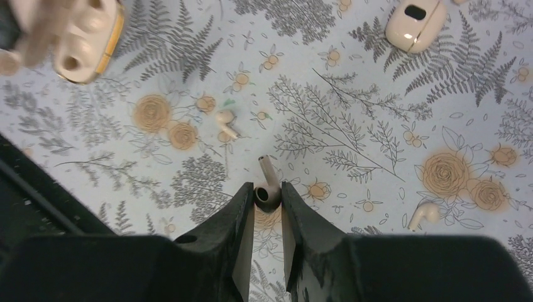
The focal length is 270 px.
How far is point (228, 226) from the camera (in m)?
0.085
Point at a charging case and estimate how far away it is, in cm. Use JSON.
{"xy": [75, 25], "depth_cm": 13.8}
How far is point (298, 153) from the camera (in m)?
0.262
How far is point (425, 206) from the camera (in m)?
0.246
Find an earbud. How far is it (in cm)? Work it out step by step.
Pixel: (426, 211)
Opposite edges: (410, 220), (438, 210)
Size in pixels = sqrt((438 - 410)^2 + (220 - 210)^2) = 30 px
Actual size: about 2.6 cm
Depth = focal length * actual size / size in pixels = 270 * 2.6 / 30 = 23.4 cm
